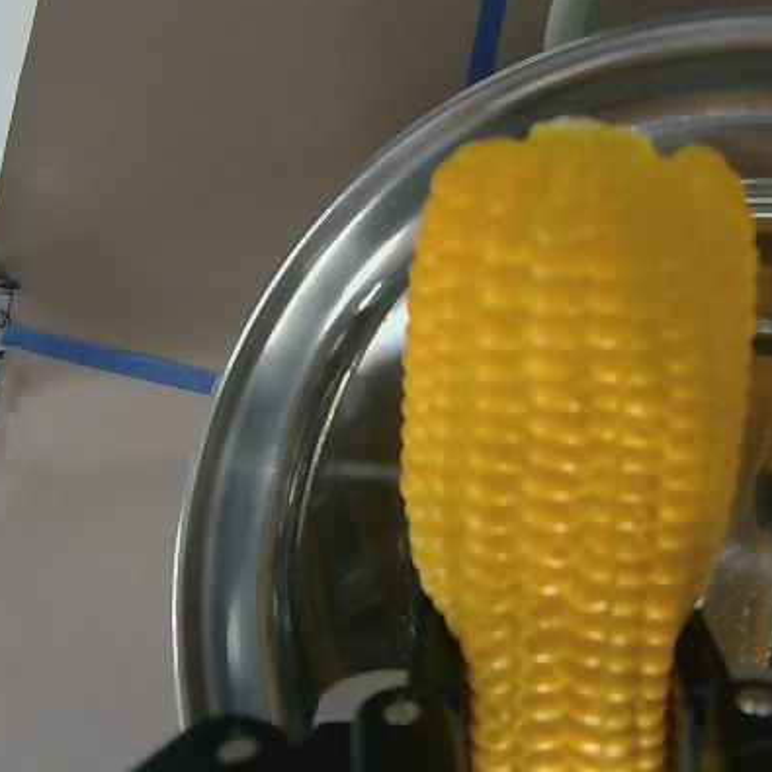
1. what in-plane offset gets the end effector aligned with the corn at pixel column 585, row 268 in the wrist cam view
(in m)
0.001 metres right, 0.067 metres up.
2. What distance separates the corn at pixel column 585, row 268 from the camera? (in m)
0.118 metres.
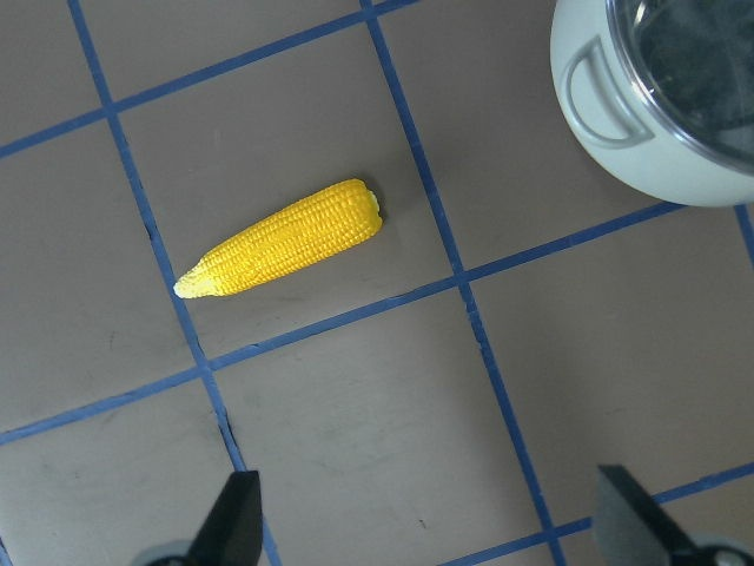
3. what in-plane offset gets the end effector aligned with the corn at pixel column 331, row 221 in the wrist cam view
(in m)
0.051 metres left, 0.079 metres up.
4. What distance separates the lid from the camera? (in m)
0.407 metres.
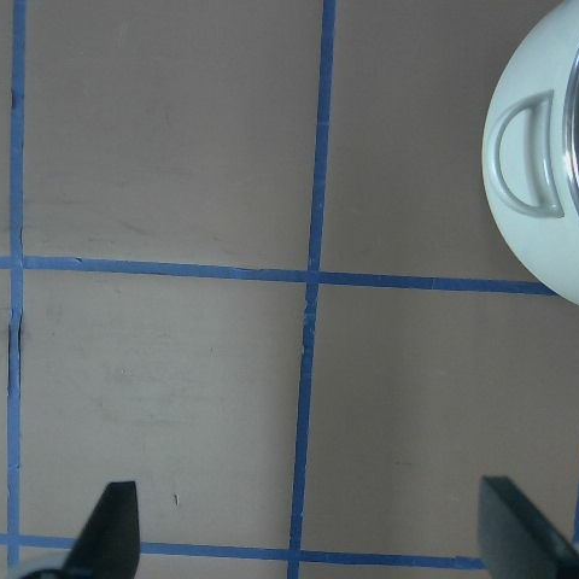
5. what in-plane offset gets the end effector aligned with the pot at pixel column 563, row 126 in the wrist cam view
(in m)
0.155 metres right, 0.133 metres up.
6. What distance separates the pot from the camera? (in m)
0.307 metres.
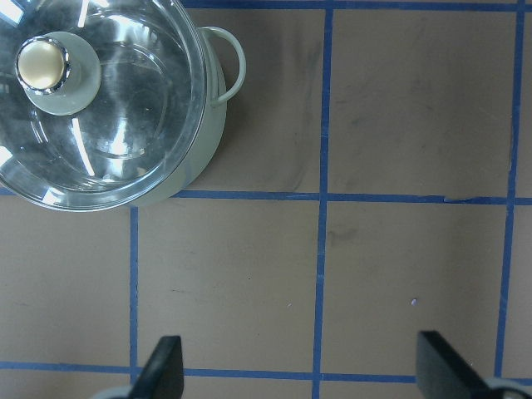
7. what in-plane offset gets the end effector aligned with the lid in the wrist cam view
(in m)
0.161 metres left, 0.162 metres up.
8. What distance separates the lid from the camera? (in m)
0.404 metres.
